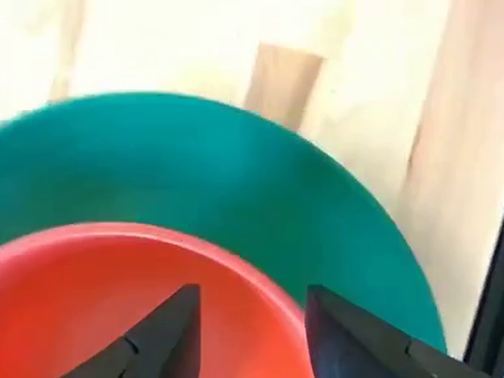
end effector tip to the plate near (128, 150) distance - 10.6 cm
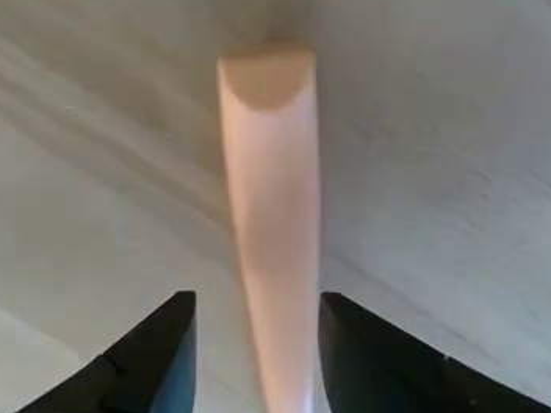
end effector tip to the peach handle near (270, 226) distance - 2.0 cm
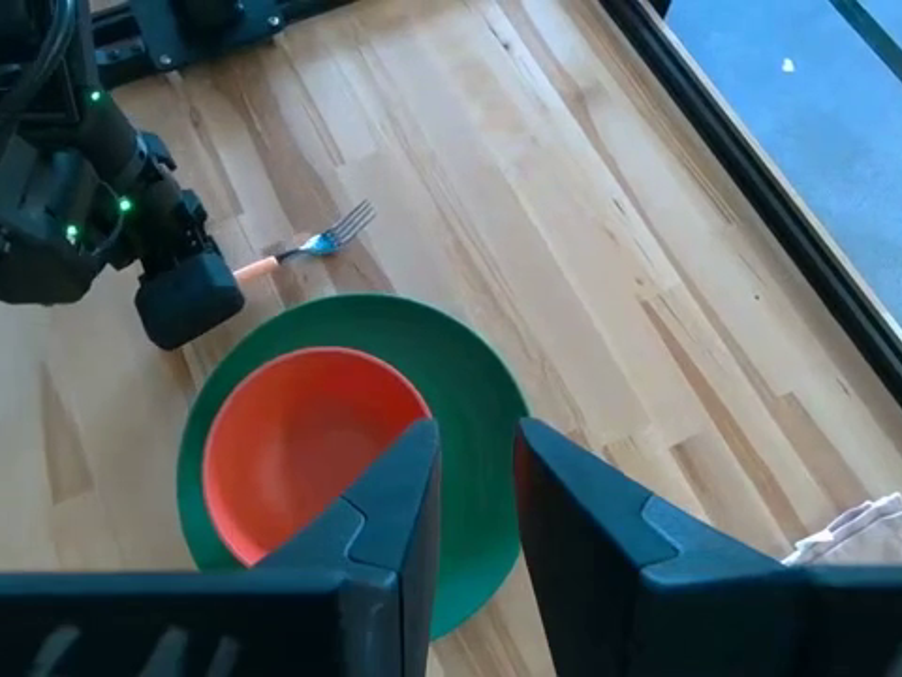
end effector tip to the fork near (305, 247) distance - 44.0 cm
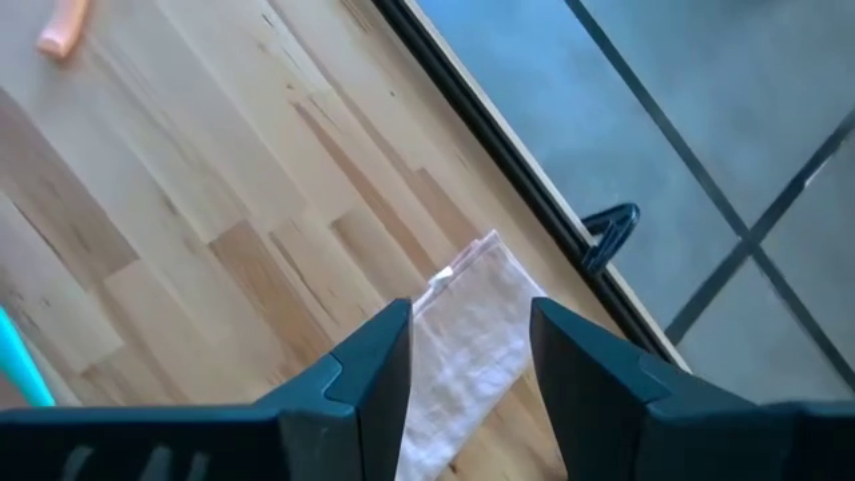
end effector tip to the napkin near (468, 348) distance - 31.1 cm
